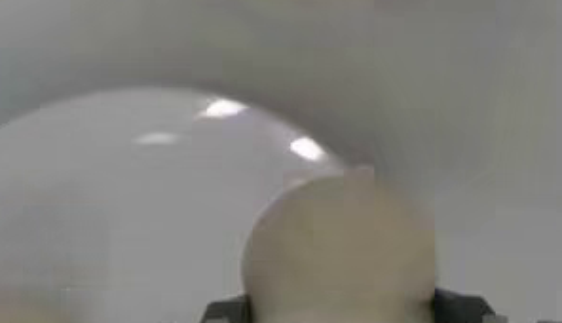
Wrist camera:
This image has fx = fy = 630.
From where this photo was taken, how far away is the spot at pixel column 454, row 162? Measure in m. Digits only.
0.420

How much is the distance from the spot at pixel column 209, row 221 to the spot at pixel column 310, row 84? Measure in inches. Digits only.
4.2

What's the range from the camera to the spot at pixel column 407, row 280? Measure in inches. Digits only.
8.7

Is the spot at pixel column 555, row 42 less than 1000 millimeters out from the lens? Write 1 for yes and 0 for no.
1

